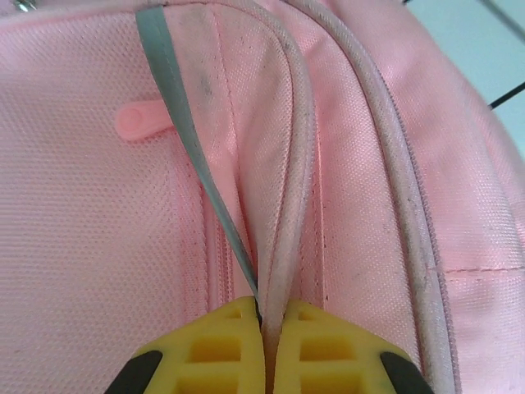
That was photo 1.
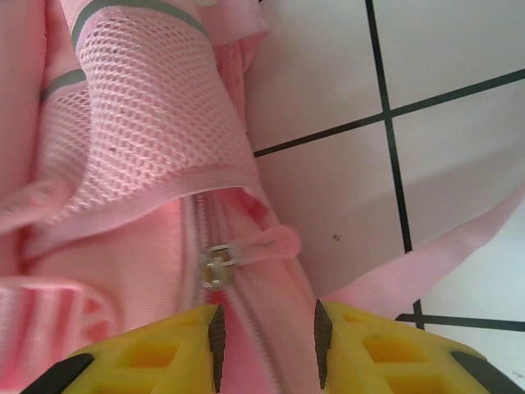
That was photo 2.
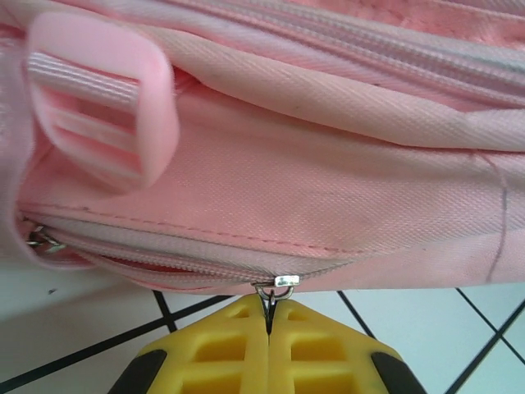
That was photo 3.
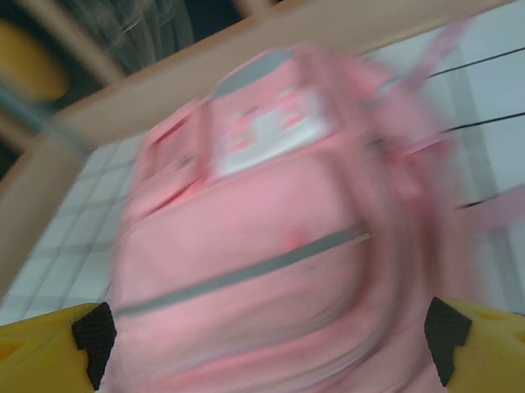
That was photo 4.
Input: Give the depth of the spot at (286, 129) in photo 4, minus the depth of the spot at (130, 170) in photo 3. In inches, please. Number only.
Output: 8.6
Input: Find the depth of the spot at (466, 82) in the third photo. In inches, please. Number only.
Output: 2.6
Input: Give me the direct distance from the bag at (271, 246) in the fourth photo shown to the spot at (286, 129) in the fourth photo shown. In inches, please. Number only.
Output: 4.5
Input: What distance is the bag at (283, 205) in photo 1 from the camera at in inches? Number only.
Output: 3.5
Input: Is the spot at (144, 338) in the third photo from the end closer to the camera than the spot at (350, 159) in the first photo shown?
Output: yes
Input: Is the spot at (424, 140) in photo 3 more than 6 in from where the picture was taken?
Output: no
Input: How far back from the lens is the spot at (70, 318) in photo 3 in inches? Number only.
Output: 5.4
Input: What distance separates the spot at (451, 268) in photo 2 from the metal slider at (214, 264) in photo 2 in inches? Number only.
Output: 4.1
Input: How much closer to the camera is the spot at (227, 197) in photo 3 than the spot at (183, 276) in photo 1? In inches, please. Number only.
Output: 1.3
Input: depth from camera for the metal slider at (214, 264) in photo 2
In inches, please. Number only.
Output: 5.1
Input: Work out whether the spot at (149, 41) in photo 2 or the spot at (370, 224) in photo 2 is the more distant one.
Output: spot at (370, 224) in photo 2
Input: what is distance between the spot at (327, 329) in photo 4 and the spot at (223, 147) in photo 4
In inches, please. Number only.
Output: 8.0
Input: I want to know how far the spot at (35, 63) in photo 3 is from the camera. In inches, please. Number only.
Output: 2.5
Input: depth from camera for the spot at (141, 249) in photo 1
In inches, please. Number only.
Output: 4.5
